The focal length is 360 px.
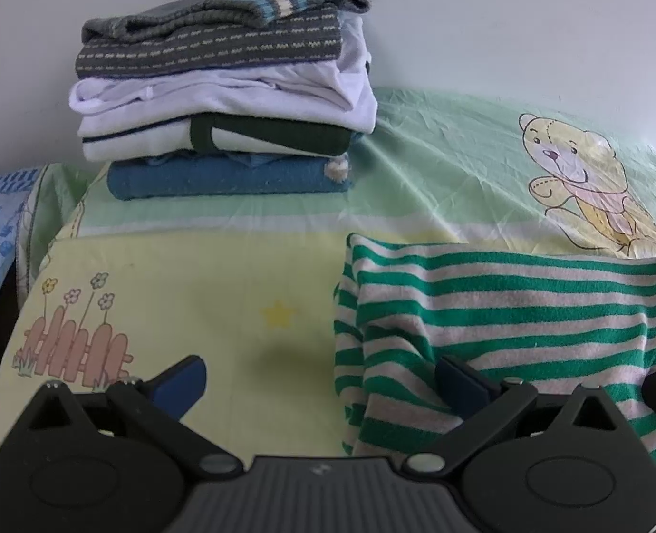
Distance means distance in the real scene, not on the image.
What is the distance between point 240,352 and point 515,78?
1.420 ft

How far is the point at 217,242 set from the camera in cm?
26.5

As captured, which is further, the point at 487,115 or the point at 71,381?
the point at 487,115

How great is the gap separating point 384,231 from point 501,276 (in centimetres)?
11.0

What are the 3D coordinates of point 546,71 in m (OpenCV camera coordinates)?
(0.276, -0.249, 0.338)

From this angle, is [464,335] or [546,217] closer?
[464,335]

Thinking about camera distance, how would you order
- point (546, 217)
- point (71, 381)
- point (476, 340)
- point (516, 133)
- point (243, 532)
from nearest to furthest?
1. point (243, 532)
2. point (476, 340)
3. point (71, 381)
4. point (546, 217)
5. point (516, 133)

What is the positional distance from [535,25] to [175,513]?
491 mm

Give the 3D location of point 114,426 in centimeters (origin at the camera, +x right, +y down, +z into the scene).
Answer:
(-6.3, 4.7, 8.4)

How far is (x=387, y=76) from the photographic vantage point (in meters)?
0.380

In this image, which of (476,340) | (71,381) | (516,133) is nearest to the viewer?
(476,340)

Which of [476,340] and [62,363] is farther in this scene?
[62,363]

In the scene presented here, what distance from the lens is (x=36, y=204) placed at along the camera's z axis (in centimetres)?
35.5

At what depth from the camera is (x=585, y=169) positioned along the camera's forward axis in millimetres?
314

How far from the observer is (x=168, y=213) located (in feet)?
0.940

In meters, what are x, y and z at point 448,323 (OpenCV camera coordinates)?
(0.060, 0.028, 0.168)

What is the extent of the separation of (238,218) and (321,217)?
0.219ft

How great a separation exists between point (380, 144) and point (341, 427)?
0.260 m

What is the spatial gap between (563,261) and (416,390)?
5.06 inches

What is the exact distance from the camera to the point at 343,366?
0.173 metres

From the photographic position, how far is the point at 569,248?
251 millimetres

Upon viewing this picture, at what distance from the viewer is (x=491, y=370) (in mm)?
155

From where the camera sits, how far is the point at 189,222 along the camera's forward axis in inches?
11.00
